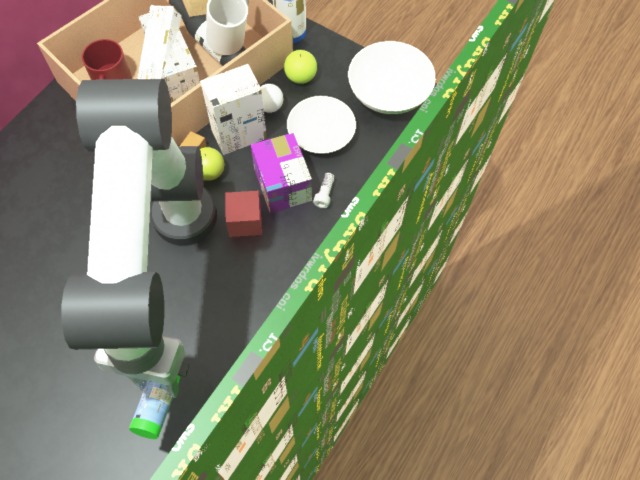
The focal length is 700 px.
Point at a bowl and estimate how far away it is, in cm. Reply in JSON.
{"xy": [321, 124], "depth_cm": 143.5}
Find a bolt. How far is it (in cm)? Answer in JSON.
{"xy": [324, 192], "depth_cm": 134.2}
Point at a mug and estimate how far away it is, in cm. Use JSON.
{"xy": [105, 58], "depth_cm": 147.8}
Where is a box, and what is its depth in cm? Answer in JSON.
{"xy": [235, 108], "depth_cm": 129.4}
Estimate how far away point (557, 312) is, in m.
2.182
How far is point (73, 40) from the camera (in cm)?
142.7
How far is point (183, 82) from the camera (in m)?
1.405
